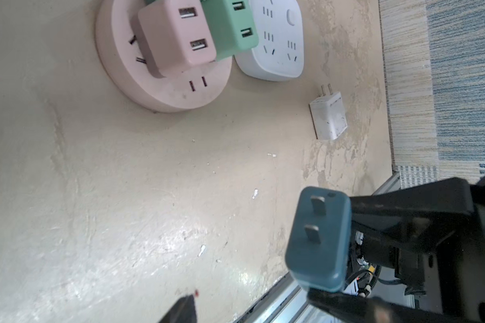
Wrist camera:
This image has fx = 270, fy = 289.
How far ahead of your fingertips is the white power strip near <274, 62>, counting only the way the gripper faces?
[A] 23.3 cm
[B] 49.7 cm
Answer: A
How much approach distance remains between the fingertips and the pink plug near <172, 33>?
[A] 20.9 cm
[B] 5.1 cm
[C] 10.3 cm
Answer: C
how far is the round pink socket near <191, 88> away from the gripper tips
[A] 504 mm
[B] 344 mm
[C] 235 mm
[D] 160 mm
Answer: D
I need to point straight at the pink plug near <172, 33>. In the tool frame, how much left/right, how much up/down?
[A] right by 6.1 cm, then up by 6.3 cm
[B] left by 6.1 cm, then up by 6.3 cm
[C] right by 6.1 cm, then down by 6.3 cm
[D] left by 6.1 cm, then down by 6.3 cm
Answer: B
